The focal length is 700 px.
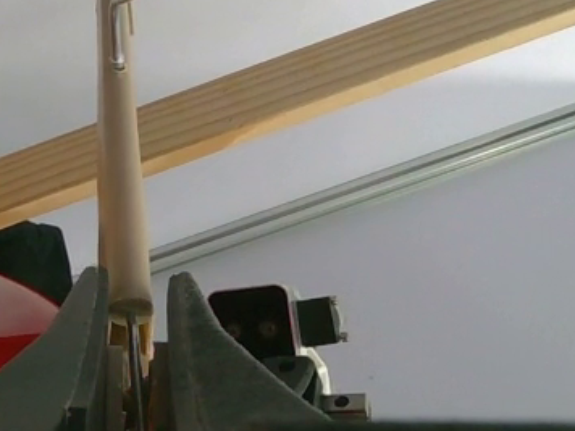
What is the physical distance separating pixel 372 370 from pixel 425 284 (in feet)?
0.462

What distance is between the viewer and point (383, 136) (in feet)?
3.197

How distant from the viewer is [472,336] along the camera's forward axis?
0.943m

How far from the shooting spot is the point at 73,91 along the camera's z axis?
70.1cm

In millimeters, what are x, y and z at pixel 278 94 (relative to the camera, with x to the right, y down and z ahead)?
(-7, -75, 436)

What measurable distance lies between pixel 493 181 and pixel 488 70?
18.2cm

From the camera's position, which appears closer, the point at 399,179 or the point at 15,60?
the point at 15,60

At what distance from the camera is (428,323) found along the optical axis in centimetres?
95.4

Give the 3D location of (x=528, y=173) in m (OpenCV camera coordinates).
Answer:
(0.331, -0.060, 1.057)

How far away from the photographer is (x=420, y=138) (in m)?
1.010

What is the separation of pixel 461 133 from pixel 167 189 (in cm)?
42.5

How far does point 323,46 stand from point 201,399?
393mm

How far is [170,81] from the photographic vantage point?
0.744m

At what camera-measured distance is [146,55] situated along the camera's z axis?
2.301 feet

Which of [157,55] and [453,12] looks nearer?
[453,12]

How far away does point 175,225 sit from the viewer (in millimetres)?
976

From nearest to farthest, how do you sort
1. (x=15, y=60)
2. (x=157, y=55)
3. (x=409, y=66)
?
(x=409, y=66) → (x=15, y=60) → (x=157, y=55)

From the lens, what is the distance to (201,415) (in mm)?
77

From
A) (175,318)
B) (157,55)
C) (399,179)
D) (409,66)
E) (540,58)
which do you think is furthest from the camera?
(399,179)

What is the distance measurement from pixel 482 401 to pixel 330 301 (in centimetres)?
61.9

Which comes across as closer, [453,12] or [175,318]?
[175,318]

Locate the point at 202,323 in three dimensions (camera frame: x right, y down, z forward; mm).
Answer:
(-14, 17, 111)

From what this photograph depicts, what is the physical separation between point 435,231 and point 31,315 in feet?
2.894
